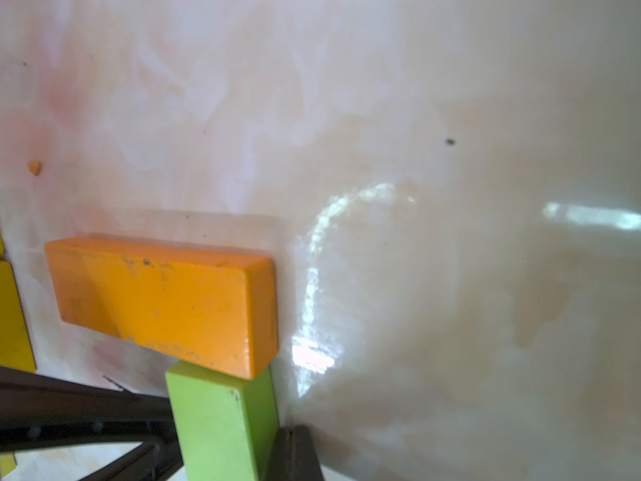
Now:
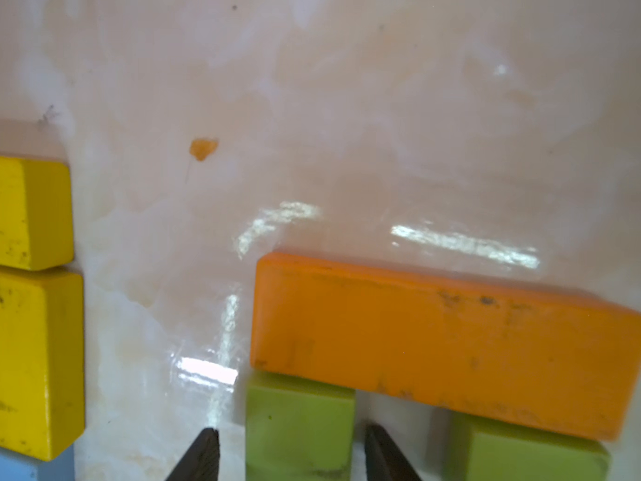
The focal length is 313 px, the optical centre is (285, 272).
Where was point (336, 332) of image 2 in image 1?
[88, 292]
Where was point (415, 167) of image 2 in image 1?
[134, 160]
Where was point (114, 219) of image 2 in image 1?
[12, 223]
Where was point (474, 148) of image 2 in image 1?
[161, 137]
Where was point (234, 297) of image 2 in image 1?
hidden
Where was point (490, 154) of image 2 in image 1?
[171, 141]
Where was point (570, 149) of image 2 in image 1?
[216, 125]
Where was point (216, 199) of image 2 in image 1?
[49, 202]
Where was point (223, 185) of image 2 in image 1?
[50, 191]
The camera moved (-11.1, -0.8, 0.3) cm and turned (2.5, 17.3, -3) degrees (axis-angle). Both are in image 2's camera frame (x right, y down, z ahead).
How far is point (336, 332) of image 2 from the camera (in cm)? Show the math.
In image 1: (88, 292)
Lens distortion: small
Without the rotation = (88, 292) rotated by (-2.5, -17.3, 3) degrees = (-84, 298)
Shift in x = -84 - 336 = -420 px
Pixels from centre = -84 - 285 = -369 px
Depth = (focal length * move right - pixels from centre * move ahead) / shift = (313 * (-11.1) - (-369) * 0.3) / (-420) = (-3474.3 - (-110.7)) / (-420) = -3363.6 / (-420) = 8.0 cm
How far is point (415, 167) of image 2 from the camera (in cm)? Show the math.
In image 1: (134, 160)
Lens distortion: small, but non-square pixels can throw off triangulation
Depth by eye ~ 8.3 cm
